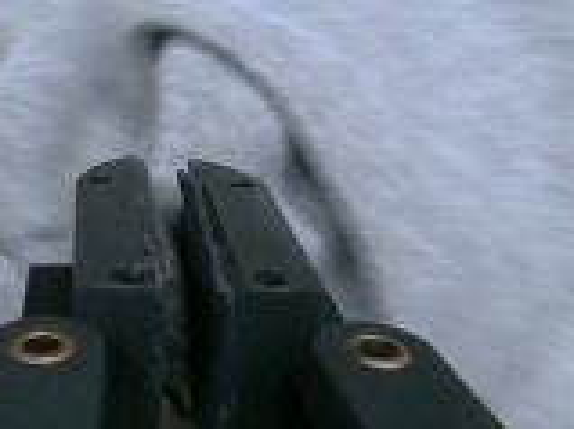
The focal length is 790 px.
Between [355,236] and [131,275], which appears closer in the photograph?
[131,275]

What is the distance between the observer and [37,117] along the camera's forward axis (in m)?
0.140

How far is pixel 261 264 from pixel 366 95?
80 mm

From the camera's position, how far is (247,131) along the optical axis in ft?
0.447

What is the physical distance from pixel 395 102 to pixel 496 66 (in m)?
0.034

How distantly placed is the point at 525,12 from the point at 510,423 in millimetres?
93

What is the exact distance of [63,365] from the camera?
6.5 centimetres

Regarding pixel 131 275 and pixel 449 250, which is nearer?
pixel 131 275

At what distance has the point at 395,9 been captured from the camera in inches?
7.00

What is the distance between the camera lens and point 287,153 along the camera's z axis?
0.457 ft

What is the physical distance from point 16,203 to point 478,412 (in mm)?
90

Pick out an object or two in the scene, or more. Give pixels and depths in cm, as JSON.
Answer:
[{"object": "grey garment", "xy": [564, 95], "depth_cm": 18.3}]

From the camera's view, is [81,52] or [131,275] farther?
[81,52]

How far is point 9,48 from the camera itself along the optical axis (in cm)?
15.0

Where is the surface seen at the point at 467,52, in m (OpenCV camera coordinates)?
(0.037, -0.035, 0.179)

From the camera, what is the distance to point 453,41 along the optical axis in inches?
7.05

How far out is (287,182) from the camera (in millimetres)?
137

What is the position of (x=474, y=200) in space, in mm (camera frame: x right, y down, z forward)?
(32, -3, 153)
